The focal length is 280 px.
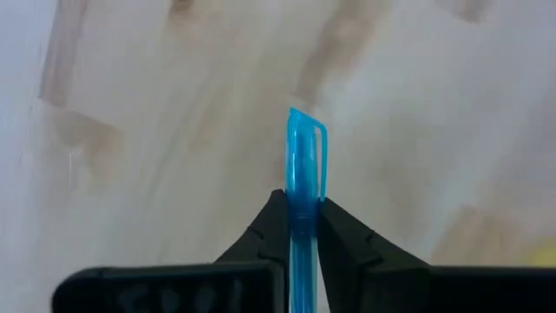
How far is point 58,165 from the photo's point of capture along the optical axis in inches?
5.28

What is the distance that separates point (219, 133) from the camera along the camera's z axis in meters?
0.135

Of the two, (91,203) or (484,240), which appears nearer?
(91,203)

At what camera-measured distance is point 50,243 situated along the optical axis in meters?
0.144

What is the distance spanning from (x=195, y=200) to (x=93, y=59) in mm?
79

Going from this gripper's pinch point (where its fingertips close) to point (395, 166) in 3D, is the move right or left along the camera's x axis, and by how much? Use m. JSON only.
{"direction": "right", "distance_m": 0.050}

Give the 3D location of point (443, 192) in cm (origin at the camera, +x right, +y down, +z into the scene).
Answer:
(8.9, 1.8, 15.2)

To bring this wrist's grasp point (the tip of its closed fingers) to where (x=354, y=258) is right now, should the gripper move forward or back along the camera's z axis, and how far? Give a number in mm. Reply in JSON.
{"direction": "back", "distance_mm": 46}

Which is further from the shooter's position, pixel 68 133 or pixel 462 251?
pixel 462 251

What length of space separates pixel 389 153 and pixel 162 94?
11.4 centimetres

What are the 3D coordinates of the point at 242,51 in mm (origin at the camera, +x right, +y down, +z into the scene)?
(-17, -49, 127)

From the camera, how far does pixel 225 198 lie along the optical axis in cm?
14.4

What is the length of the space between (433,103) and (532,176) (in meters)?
0.074

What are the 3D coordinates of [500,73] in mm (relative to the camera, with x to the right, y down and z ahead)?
(109, -42, 138)

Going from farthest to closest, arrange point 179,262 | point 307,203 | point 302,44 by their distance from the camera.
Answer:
1. point 179,262
2. point 302,44
3. point 307,203

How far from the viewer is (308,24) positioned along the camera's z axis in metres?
0.126

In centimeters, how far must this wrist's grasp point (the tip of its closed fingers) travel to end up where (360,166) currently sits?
4.9

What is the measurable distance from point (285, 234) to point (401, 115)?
0.098 metres

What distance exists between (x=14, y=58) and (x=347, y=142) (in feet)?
0.508

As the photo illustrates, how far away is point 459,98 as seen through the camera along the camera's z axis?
13.9cm

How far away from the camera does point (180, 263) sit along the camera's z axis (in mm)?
152

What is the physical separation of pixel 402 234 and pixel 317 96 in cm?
9.1

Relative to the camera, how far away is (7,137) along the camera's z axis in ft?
0.424

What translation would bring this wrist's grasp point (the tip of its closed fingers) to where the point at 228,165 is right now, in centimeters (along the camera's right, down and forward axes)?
(-3.6, -1.6, 3.0)

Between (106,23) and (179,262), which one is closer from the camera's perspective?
(106,23)

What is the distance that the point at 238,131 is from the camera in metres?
0.136

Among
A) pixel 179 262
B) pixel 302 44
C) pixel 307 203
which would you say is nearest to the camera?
pixel 307 203
